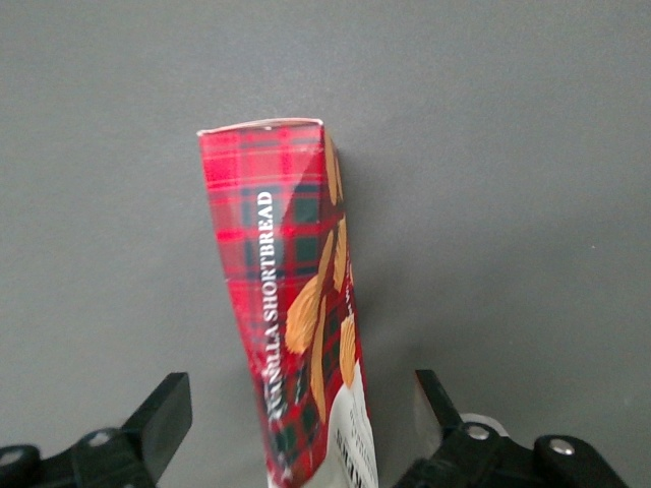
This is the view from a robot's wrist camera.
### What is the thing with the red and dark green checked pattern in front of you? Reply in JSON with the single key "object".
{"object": "box of vanilla shortbread"}

### How far back from the lens is the spot at pixel [222, 473]? Answer in a sentence.
It's 25.5cm away.

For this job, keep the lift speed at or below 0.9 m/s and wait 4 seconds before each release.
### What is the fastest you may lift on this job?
You may lift at up to 0.9 m/s.

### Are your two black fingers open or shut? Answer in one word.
Open

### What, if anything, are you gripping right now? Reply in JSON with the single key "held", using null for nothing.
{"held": null}

